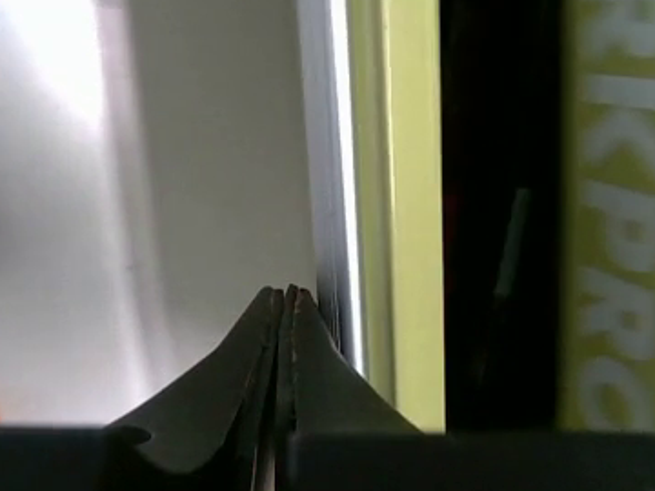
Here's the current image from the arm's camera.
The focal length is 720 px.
Compute the depth of the point at (301, 171) in camera coordinates.
[1] 1.019 m
[2] 0.263 m
[3] 0.517 m
[4] 2.006 m
2
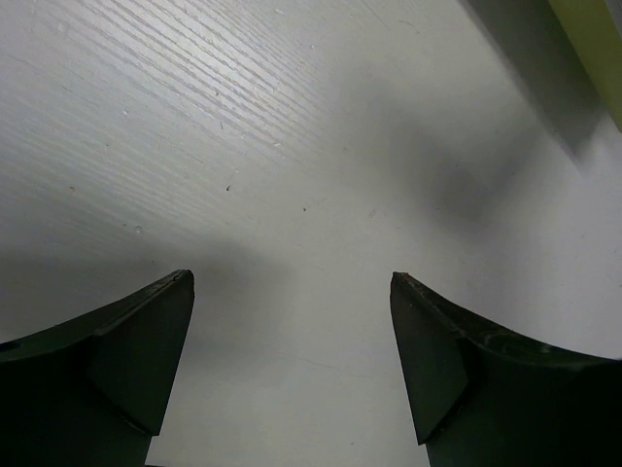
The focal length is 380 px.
Compute the depth of the point at (501, 391) in camera coordinates.
[1] 0.273 m
[2] 0.169 m
[3] 0.065 m
[4] 0.105 m
3
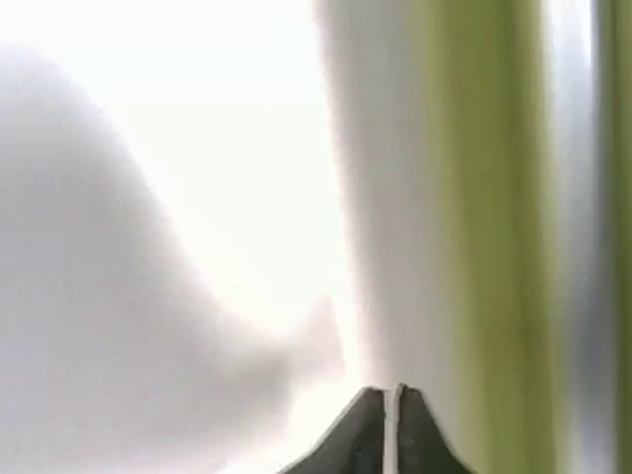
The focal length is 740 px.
Compute the depth of the point at (310, 137) in camera coordinates.
[1] 0.717 m
[2] 0.355 m
[3] 0.176 m
[4] 0.087 m
3
